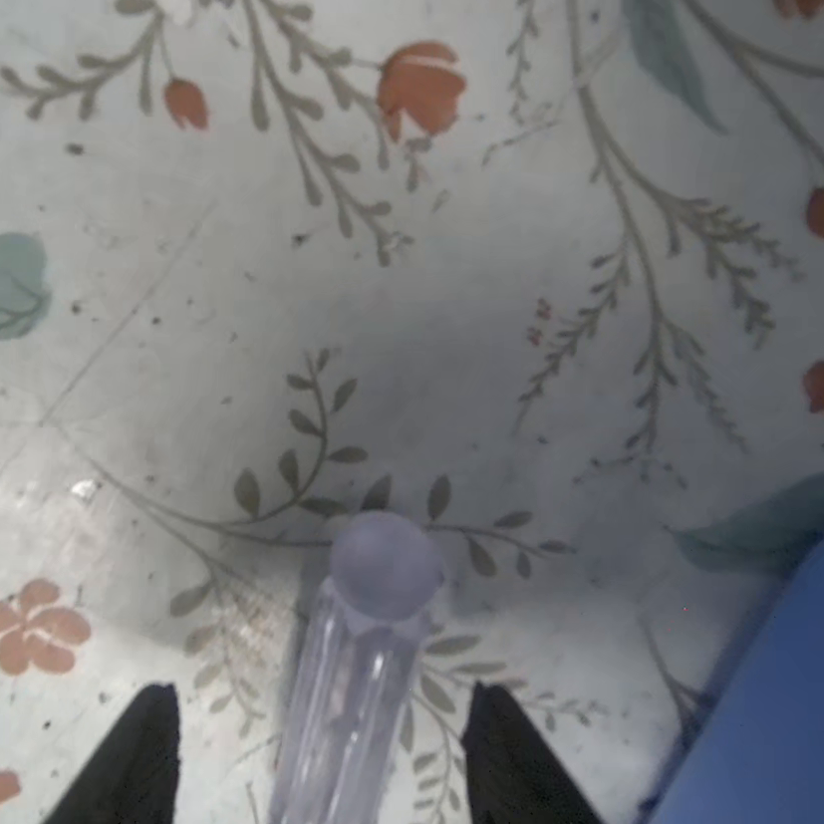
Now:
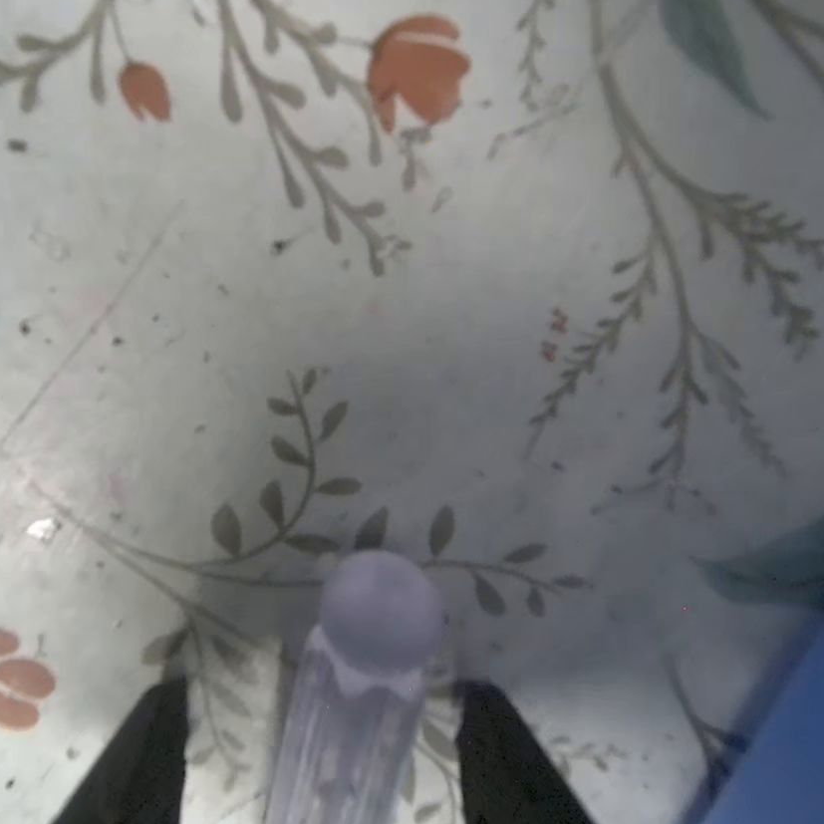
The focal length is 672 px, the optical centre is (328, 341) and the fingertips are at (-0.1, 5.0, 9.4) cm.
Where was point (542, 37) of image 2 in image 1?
[528, 61]
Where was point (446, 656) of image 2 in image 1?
[444, 613]
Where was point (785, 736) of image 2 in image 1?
[751, 695]
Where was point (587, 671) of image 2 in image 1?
[570, 630]
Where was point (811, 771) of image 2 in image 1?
[771, 720]
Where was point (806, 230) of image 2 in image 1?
[762, 232]
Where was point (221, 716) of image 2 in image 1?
[239, 665]
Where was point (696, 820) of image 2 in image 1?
[671, 774]
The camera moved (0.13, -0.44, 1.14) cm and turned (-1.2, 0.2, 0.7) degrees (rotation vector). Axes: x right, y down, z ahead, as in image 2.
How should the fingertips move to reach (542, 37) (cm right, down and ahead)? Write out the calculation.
In image 1: (528, 61)
Lens distortion: small
With the camera's turn undone = (528, 61) rotated by (1.2, -0.2, -0.7) degrees = (524, 42)
Disparity in x = 524 - 542 = -18 px
Pixels from centre = 524 - 328 = 196 px
Depth = (focal length × move right - pixels from centre × move ahead) / disparity = (672 × 0.13 - 196 × 1.14) / (-18) = (87.36 - 223.44) / (-18) = -136.08 / (-18) = 7.6 cm
Right of the camera ≈ 2.4 cm
Down from the camera ≈ -3.2 cm
Offset = (right, down, depth) - fingertips = (2.4, -3.2, 7.6) - (-0.1, 5.0, 9.4) = (2.5, -8.2, -1.8) cm
Would the fingertips close on that exact spot? no
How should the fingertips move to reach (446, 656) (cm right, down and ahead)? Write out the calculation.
In image 1: (444, 613)
Lens distortion: small
With the camera's turn undone = (444, 613) rotated by (1.2, -0.2, -0.7) degrees = (444, 595)
Disparity in y = 595 - 656 = -61 px
Pixels from centre = 595 - 341 = 254 px
Depth = (focal length × move down - pixels from centre × move ahead) / disparity = (672 × (-0.44) - 254 × 1.14) / (-61) = (-295.68 - 289.56) / (-61) = -585.24 / (-61) = 9.6 cm
Right of the camera ≈ 1.7 cm
Down from the camera ≈ 4.2 cm
Offset = (right, down, depth) - fingertips = (1.7, 4.2, 9.6) - (-0.1, 5.0, 9.4) = (1.8, -0.8, 0.2) cm
Would the fingertips close on that exact spot? maybe
